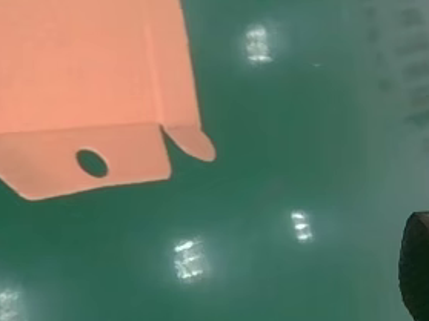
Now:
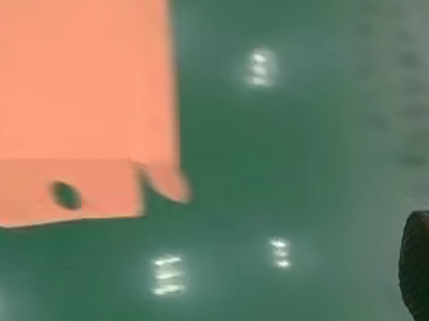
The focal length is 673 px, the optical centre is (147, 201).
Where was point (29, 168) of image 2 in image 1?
[50, 138]
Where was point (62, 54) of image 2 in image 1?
[68, 16]
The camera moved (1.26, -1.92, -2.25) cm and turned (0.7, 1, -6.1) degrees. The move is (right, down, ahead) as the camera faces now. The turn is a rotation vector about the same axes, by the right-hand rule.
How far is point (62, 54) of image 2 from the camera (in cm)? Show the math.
In image 1: (68, 16)
Lens distortion: small
Corrected for the turn = (68, 16) rotated by (-0.7, -1, 6.1) degrees = (76, 17)
Shift in y = 17 - 54 = -37 px
Pixels from centre = 17 - 201 = -184 px
Depth = (focal length · move down - pixels from centre · move ahead) / shift = (673 · (-1.92) - (-184) · (-2.25)) / (-37) = (-1292.16 - 414) / (-37) = -1706.16 / (-37) = 46.1 cm
